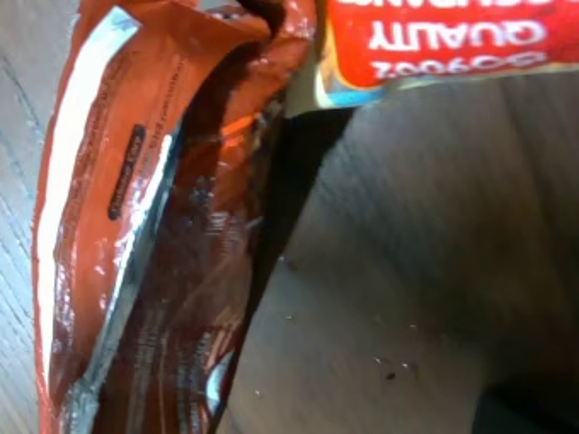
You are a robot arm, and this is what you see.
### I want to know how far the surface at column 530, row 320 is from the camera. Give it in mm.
approximately 89 mm

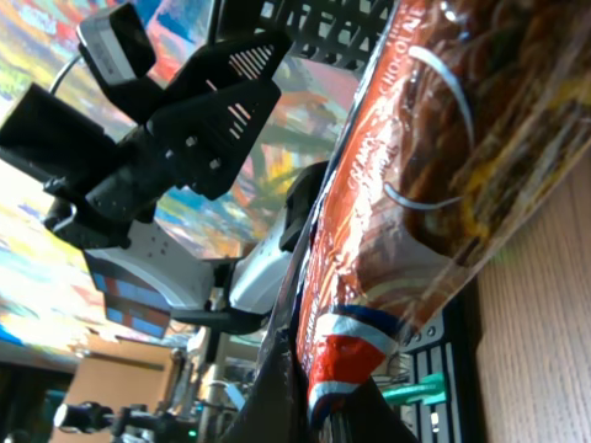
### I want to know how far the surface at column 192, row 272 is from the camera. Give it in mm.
approximately 511 mm

